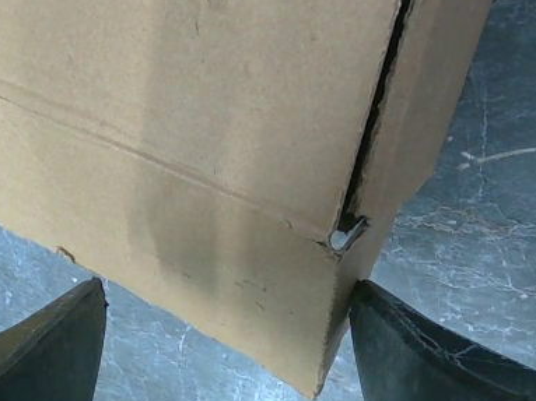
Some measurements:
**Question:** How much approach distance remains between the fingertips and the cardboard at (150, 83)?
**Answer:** Approx. 2.6 cm.

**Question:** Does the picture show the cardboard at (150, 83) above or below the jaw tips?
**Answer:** Above.

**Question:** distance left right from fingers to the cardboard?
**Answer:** 1.7 cm left.

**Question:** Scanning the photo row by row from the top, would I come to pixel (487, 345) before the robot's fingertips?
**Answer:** No.

